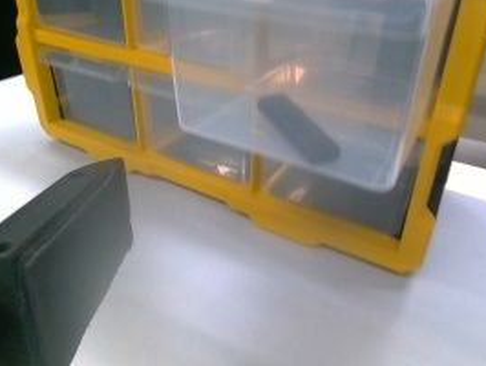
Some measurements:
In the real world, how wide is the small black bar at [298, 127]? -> Maybe 0.6 inches.
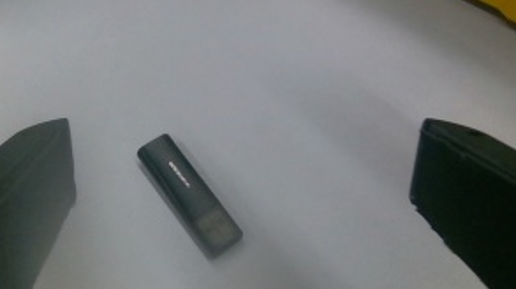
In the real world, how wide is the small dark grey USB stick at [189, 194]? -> Maybe 0.7 inches.
